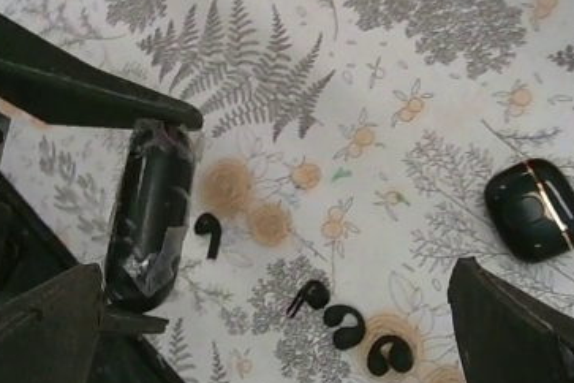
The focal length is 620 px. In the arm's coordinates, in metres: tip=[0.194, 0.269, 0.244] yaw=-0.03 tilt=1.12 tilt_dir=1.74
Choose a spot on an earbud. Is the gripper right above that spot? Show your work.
Earbud: pixel (399, 360)
Going straight down, the gripper lands at: (429, 305)
Gap right in the image ≈ -0.017 m
Gap up in the image ≈ -0.031 m
Image right, in the arm's axes = (cos(yaw), sin(yaw)) = (cos(-0.03), sin(-0.03)) = (1.000, -0.030)
Image up, in the arm's axes = (-sin(yaw), cos(yaw)) = (0.030, 1.000)
Move = gap right * image right + gap up * image up = -0.017 * (1.000, -0.030) + (-0.031) * (0.030, 1.000) = (-0.018, -0.030) m
New position = tip + move = (0.194, 0.269) + (-0.018, -0.030) = (0.176, 0.239) m
Length of the move = sqrt((-0.018)^2 + (-0.030)^2) = 0.035 m
Lined up (within 0.02 m)? 0.035 >= 0.02, so no
